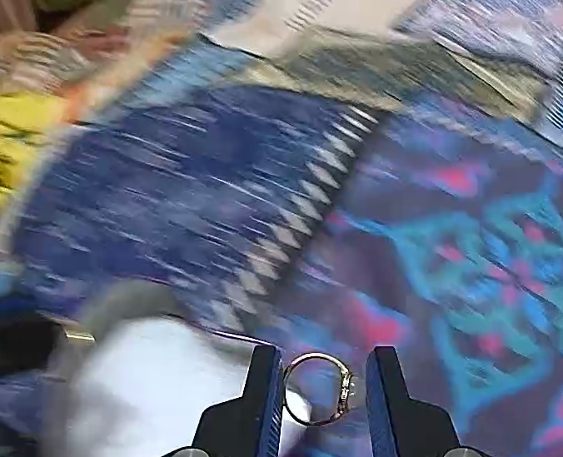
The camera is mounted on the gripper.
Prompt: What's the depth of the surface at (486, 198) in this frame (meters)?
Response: 0.237 m

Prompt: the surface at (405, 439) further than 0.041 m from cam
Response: yes

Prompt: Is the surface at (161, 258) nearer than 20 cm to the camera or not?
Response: no

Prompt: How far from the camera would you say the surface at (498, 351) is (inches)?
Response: 7.6 in

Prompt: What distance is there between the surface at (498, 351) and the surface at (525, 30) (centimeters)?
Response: 42.2 cm

